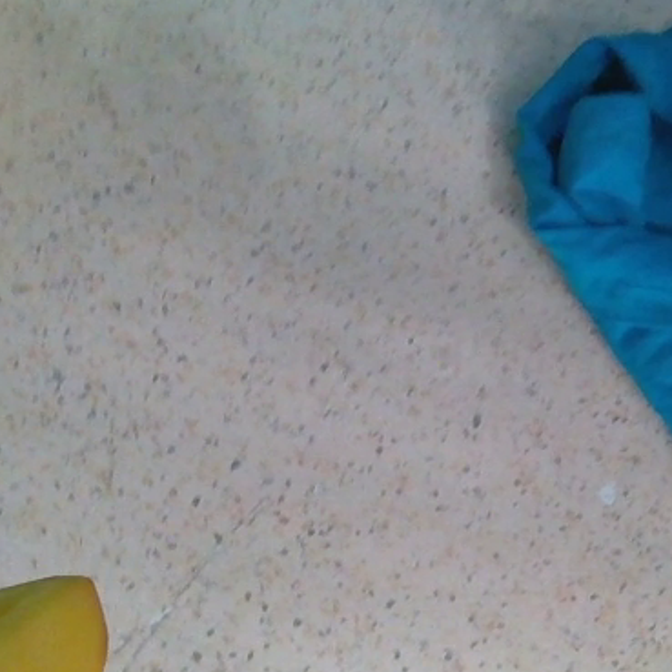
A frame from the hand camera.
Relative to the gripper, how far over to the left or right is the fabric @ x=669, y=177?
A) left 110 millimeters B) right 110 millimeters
B) right 110 millimeters
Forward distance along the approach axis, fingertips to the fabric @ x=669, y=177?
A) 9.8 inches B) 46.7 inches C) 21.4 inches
A) 9.8 inches
